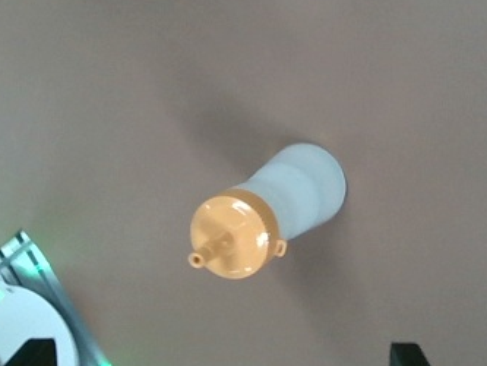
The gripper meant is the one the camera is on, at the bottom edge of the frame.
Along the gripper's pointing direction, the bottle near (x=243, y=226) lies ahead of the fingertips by 17.6 cm.
